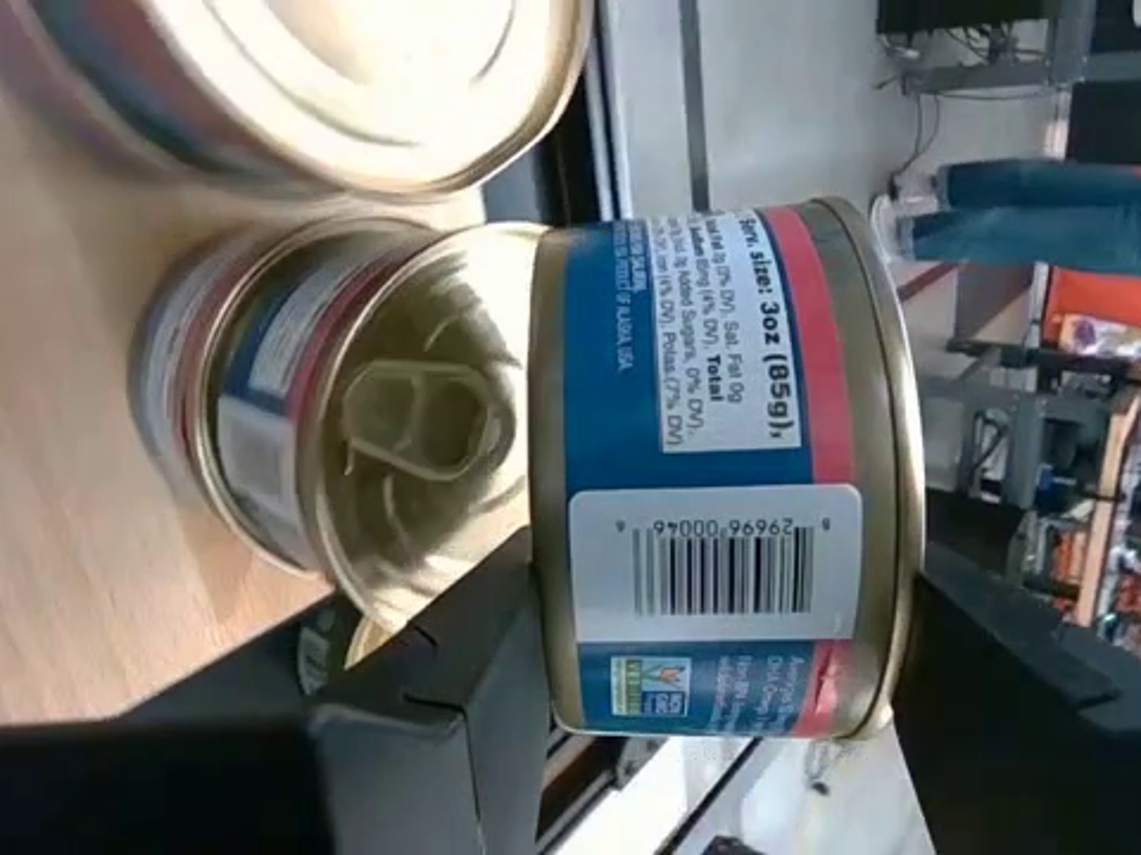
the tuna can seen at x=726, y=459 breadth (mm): 43
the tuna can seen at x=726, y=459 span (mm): 66
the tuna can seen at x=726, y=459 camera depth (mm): 84
